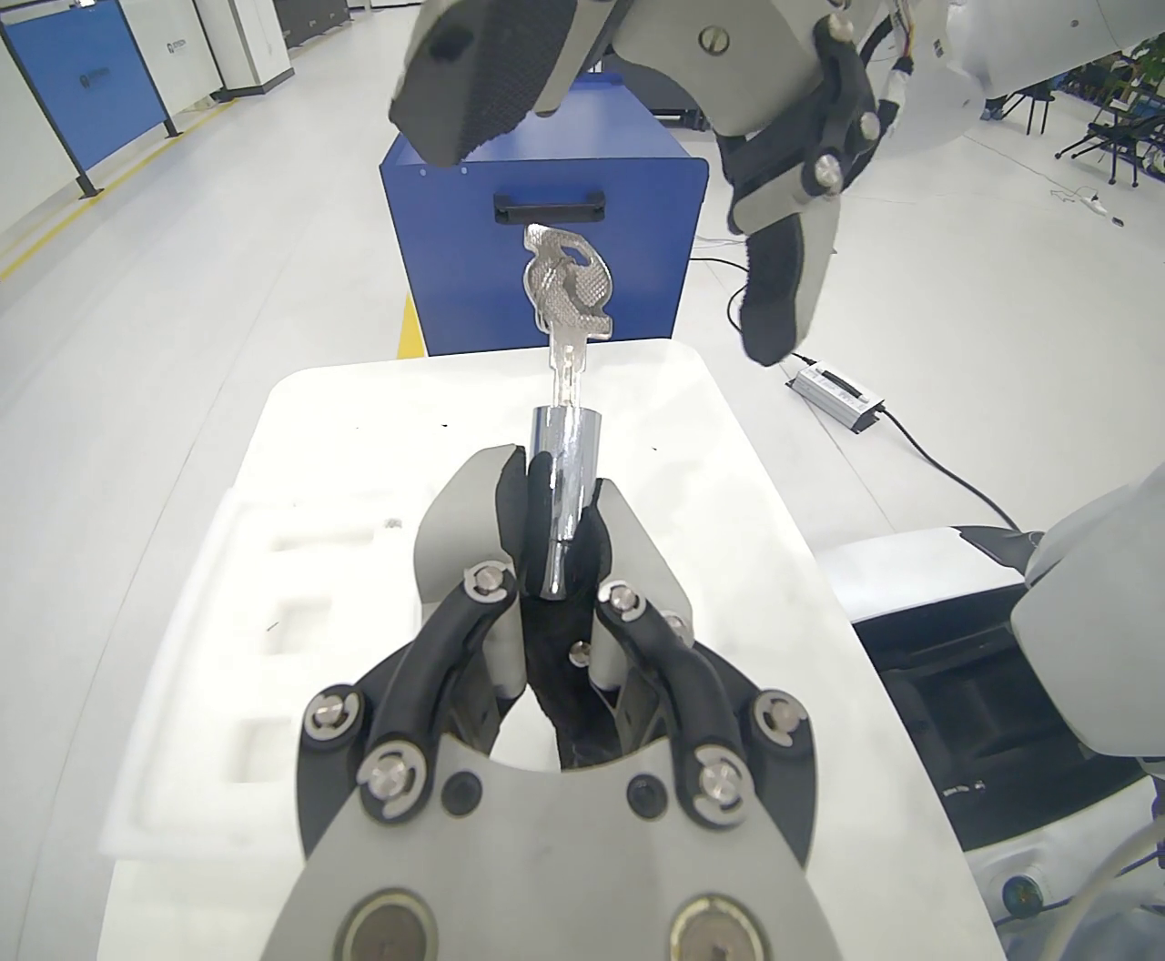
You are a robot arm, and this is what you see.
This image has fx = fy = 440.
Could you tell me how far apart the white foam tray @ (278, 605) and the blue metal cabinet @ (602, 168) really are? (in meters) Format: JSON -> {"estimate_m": 0.594}
